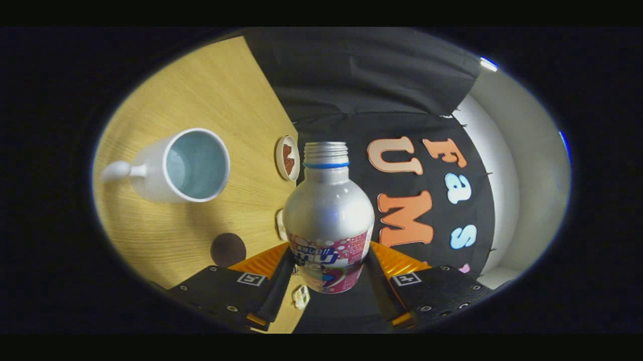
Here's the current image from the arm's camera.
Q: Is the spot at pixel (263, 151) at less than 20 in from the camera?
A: yes
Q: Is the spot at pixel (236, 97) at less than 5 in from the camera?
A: no
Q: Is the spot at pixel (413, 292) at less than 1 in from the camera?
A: no
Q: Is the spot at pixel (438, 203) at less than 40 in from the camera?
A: yes
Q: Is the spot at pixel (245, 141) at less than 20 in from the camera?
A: yes
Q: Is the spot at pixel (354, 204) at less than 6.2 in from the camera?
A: yes
